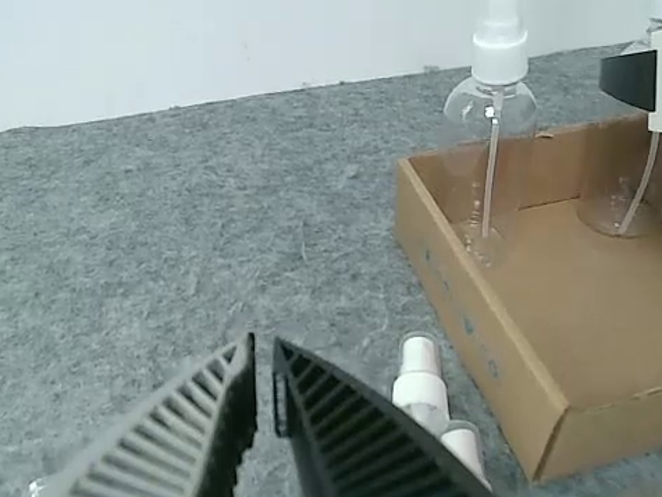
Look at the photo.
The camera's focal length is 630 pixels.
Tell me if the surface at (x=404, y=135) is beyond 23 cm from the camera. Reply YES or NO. YES
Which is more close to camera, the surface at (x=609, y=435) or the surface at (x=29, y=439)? The surface at (x=609, y=435) sits closer.
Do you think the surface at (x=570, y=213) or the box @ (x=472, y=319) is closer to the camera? The box @ (x=472, y=319) is closer.
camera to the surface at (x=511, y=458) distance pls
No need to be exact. Maybe 30 cm.
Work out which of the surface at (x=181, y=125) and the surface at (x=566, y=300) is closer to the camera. That would be the surface at (x=566, y=300).
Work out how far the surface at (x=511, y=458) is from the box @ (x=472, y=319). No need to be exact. 7 cm
